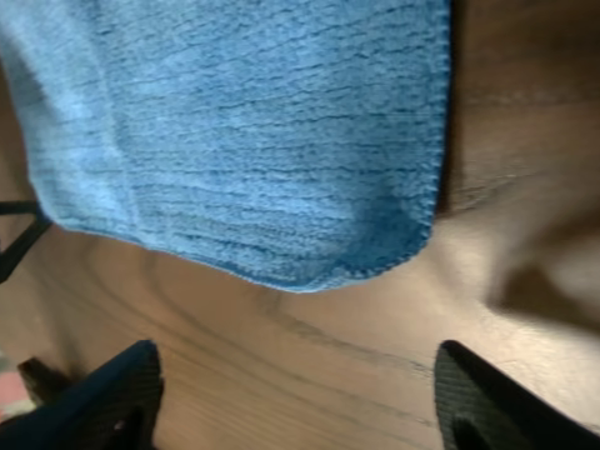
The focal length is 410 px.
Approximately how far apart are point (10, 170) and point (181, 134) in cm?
26.8

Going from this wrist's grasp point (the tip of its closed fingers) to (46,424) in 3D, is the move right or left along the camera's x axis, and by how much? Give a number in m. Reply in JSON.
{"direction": "left", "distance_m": 0.034}

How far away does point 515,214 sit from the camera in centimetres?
9.2

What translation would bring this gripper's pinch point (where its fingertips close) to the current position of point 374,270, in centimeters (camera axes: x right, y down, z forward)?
(1.9, -2.4, 0.1)

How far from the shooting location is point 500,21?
3.24 inches

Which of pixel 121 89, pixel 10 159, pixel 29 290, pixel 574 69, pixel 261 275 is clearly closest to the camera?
pixel 574 69

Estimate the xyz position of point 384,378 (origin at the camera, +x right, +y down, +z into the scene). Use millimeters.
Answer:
(28, 51, 135)

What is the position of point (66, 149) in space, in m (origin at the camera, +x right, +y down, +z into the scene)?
(-0.138, -0.045, 0.235)

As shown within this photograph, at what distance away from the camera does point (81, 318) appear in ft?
1.11

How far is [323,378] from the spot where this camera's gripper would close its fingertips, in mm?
66

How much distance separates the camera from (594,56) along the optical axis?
0.07 m

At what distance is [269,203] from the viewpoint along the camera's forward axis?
0.444 feet

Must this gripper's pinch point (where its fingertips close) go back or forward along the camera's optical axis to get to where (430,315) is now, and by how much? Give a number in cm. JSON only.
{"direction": "forward", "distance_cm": 2.1}

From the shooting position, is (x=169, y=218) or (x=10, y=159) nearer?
(x=169, y=218)

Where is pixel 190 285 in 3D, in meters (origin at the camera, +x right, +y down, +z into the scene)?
(-0.054, 0.030, 0.199)

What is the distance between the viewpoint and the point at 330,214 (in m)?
0.12

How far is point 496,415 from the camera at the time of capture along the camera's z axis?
0.07m

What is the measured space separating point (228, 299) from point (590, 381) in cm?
13.2

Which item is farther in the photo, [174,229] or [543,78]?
[174,229]

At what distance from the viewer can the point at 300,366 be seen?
163 mm

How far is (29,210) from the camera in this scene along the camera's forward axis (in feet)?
0.96

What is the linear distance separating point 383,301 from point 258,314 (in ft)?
0.21

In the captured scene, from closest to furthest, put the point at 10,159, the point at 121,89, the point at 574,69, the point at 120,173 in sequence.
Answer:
the point at 574,69, the point at 121,89, the point at 120,173, the point at 10,159

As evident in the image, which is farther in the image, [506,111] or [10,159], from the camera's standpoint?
[10,159]

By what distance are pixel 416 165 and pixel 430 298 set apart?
39 mm

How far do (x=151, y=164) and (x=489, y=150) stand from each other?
137 millimetres

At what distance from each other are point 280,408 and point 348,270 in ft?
0.37
